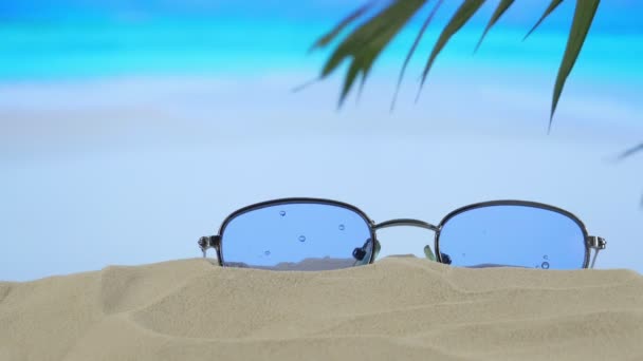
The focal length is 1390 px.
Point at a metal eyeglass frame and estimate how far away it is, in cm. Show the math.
Pixel: (410, 223)
Edge pixels: (201, 239), (604, 239)
Size in the image = 604 - 201 = 403 px
Physical size ~ 13.4 cm
Distance from the camera = focal length * physical size / size in the image = 1390 * 13.4 / 403 = 46.2 cm
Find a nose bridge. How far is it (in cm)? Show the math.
Pixel: (405, 224)
Edge pixels: (374, 225), (437, 227)
Size in the image = sqrt((437 - 374)**2 + (227 - 225)**2) = 63 px
Physical size ~ 2.2 cm
Distance from the camera = focal length * physical size / size in the image = 1390 * 2.2 / 63 = 48.5 cm
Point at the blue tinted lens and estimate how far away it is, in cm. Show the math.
Pixel: (297, 238)
Edge pixels: (221, 240), (370, 236)
Size in the image = sqrt((370 - 221)**2 + (240 - 236)**2) = 149 px
Physical size ~ 4.9 cm
Distance from the camera = focal length * physical size / size in the image = 1390 * 4.9 / 149 = 45.7 cm
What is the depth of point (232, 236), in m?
0.457
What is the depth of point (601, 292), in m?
0.368
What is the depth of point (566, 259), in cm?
46.9
